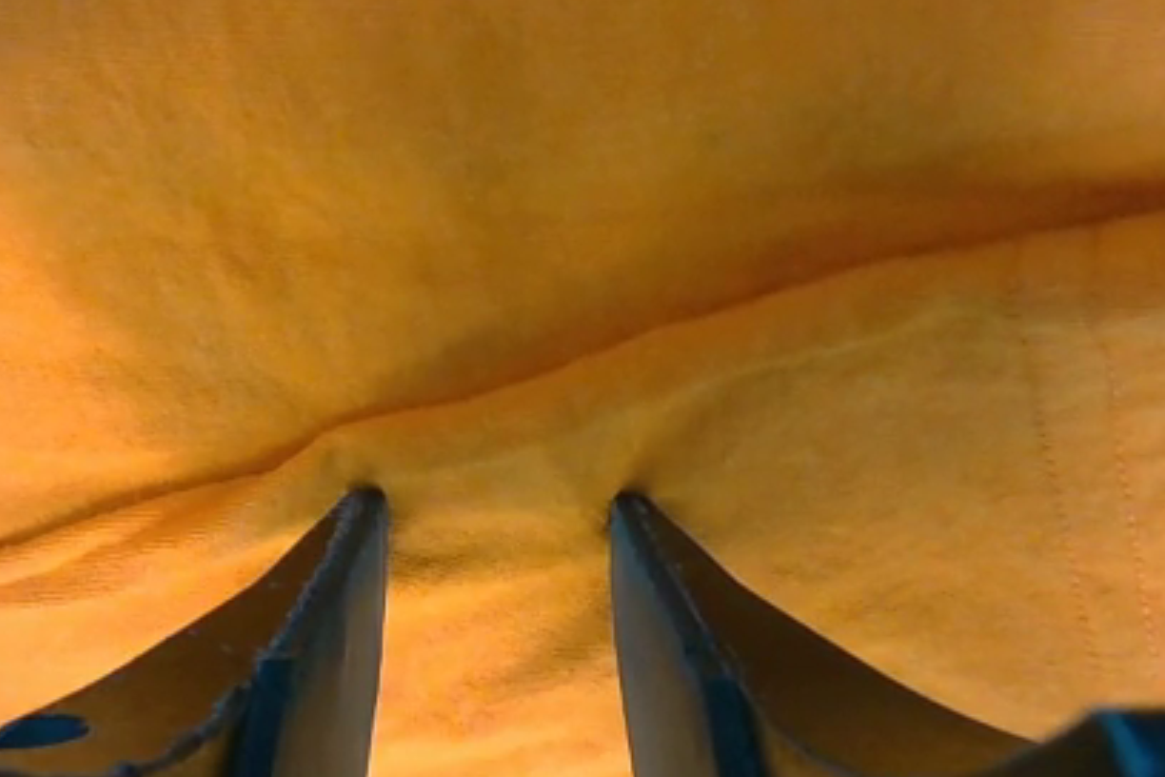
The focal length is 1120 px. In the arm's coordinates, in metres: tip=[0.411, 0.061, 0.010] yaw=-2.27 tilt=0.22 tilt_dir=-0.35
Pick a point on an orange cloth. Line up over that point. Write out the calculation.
Orange cloth: at (875, 161)
Going straight down, the gripper lands at: (495, 517)
Gap right in the picture: about 0.039 m
Gap up in the picture: about 0.054 m
Picture right, in the arm's axes = (cos(yaw), sin(yaw)) = (cos(-2.27), sin(-2.27)) = (-0.644, -0.765)
Picture up, in the arm's axes = (-sin(yaw), cos(yaw)) = (0.765, -0.644)
Move = gap right * picture right + gap up * picture up = 0.039 * (-0.644, -0.765) + 0.054 * (0.765, -0.644) = (0.016, -0.065) m
Target = tip + move = (0.411, 0.061) + (0.016, -0.065) = (0.427, -0.004) m
Length of the move = sqrt(0.016^2 + (-0.065)^2) = 0.067 m
Already lined up (within 0.02 m)? 0.067 >= 0.02, so no
